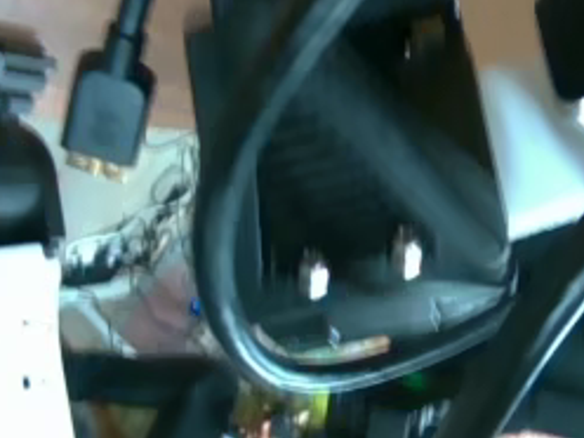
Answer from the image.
How far is the spot at pixel (x=93, y=356) from the spot at pixel (x=408, y=417)? (Unit: metres) 1.767 m.
How far is the spot at pixel (x=5, y=194) from the spot at pixel (x=31, y=385)? (Unit: metres) 0.094 m.
How far is the spot at pixel (x=168, y=10) from the spot at pixel (x=41, y=267)? (Unit: metres) 0.295 m.
